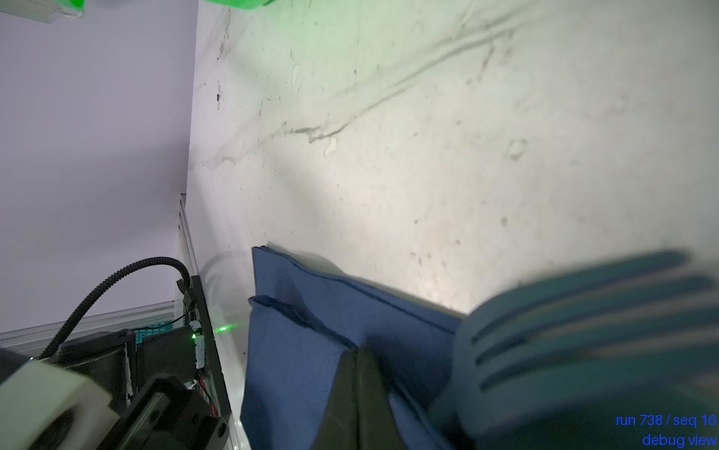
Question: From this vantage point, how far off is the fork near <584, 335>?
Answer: 5.0cm

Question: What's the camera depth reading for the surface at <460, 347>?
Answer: 6.8cm

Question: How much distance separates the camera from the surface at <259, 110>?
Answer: 18.3cm

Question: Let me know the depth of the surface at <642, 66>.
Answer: 4.5cm

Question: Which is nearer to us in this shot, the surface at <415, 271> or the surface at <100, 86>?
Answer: the surface at <415, 271>

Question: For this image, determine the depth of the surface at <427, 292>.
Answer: 7.9cm

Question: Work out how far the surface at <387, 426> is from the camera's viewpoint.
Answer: 6.0cm

